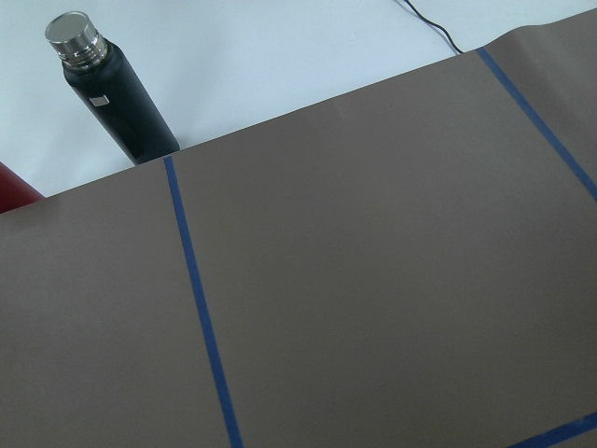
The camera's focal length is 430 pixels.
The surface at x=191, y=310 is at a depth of 41.5 cm.
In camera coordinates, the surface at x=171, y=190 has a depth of 47.9 cm.
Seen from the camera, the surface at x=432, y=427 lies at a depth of 34.6 cm.
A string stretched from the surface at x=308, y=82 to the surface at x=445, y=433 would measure 50.7 cm.
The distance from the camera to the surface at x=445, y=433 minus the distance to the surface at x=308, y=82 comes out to -31.7 cm.
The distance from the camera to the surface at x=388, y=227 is 42.8 cm.
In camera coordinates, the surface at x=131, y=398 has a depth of 38.5 cm.
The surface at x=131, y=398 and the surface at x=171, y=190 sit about 21.3 cm from each other.
